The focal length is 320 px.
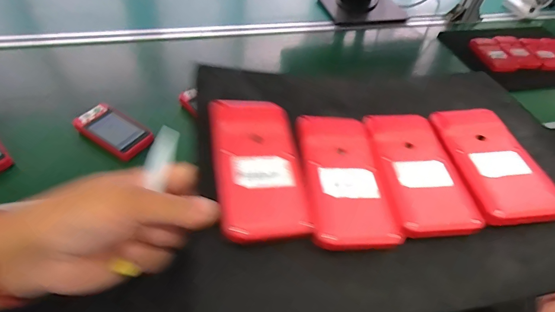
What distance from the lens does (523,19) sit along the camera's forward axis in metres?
1.004

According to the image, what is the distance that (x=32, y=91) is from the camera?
841 millimetres

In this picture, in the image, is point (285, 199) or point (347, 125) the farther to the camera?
point (347, 125)

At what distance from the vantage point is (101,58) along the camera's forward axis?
709 mm

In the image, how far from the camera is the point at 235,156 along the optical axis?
9.74 inches

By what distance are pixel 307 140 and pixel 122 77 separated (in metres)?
0.641

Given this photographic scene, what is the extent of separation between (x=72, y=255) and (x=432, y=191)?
0.852ft

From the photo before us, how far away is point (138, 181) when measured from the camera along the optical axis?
23.3 cm

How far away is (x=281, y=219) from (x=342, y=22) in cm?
81.4

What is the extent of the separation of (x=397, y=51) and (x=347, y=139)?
0.759 metres

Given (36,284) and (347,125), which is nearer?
(36,284)

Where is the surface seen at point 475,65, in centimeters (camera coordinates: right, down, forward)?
(55.9, -25.6, 91.7)

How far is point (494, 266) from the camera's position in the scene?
0.761 ft

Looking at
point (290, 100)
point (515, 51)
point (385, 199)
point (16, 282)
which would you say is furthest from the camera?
point (515, 51)

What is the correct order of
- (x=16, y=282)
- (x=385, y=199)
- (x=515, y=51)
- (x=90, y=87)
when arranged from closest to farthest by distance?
(x=16, y=282), (x=385, y=199), (x=90, y=87), (x=515, y=51)

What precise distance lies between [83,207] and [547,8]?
144.2 centimetres

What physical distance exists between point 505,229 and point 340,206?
0.126 m

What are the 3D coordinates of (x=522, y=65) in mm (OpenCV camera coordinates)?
(587, -217, 778)

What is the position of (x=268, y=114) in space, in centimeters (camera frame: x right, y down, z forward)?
(-0.8, -3.5, 27.7)

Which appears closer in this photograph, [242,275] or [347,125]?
[242,275]

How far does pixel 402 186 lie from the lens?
262 millimetres

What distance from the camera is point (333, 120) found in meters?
0.301

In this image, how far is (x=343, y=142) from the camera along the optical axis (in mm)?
284
